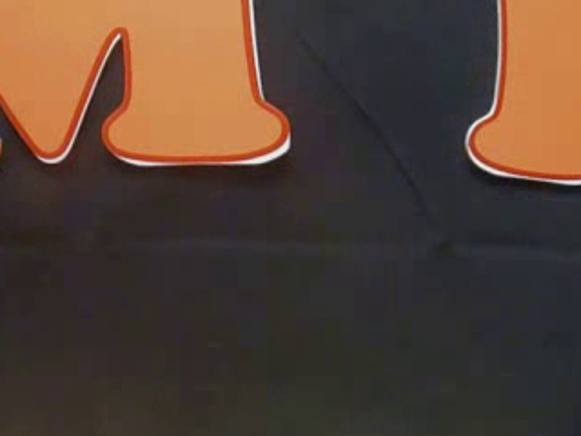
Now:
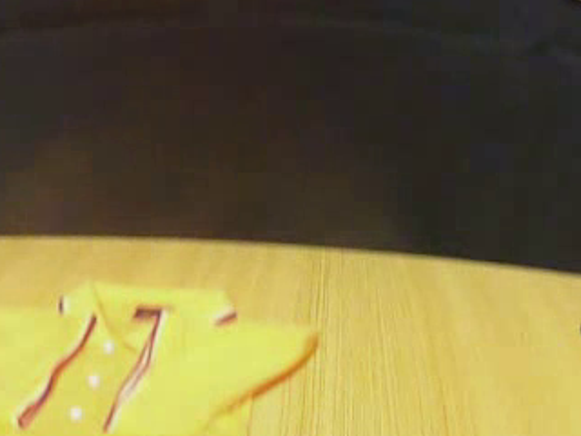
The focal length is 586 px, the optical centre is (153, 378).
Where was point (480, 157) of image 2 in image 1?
[375, 372]
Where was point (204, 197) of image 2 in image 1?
[77, 433]
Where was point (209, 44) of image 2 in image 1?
[74, 273]
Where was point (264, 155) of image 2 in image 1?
[139, 391]
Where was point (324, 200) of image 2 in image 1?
[206, 432]
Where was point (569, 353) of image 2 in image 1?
out of view
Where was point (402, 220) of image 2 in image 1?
out of view
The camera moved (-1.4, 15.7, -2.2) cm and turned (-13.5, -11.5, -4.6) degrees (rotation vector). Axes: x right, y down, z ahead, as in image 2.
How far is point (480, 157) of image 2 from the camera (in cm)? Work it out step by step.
Same point in image 1: (375, 372)
Lens distortion: too large to triangulate
Depth ≈ 50.8 cm
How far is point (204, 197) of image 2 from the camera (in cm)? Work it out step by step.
Same point in image 1: (77, 433)
Lens distortion: too large to triangulate
Depth ≈ 65.4 cm
